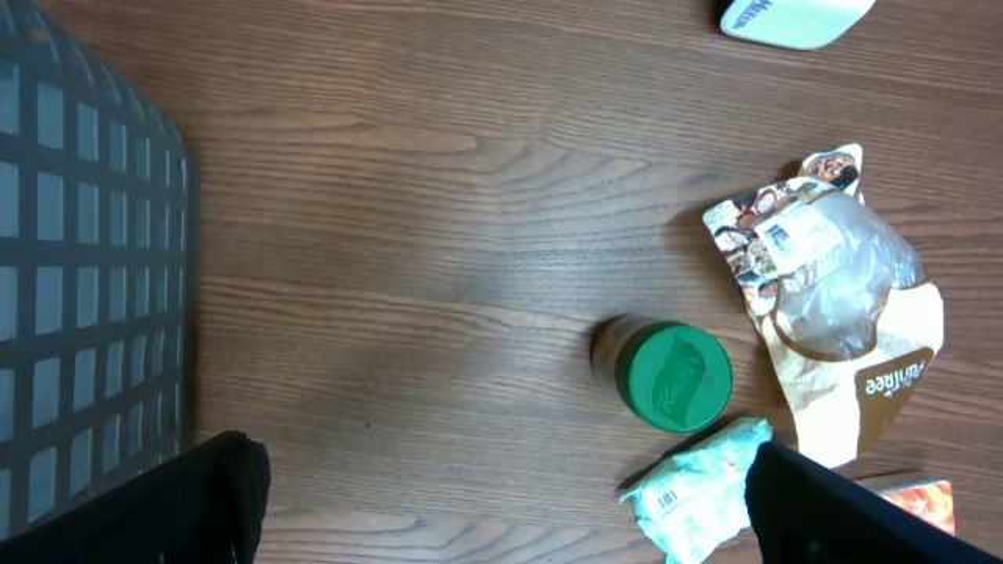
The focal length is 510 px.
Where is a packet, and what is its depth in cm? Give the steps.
Pixel: (843, 306)
Edge pixels: (790, 181), (890, 421)
Size in the image = √((890 - 790)² + (421 - 181)²) = 260 px
True size ≈ 18.3 cm
Depth = focal length · true size / size in the image = 510 · 18.3 / 260 = 35.9 cm
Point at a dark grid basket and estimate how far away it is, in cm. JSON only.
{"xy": [99, 179], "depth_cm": 22.2}
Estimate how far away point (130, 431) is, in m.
0.259
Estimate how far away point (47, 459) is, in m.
0.197
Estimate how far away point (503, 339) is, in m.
0.377
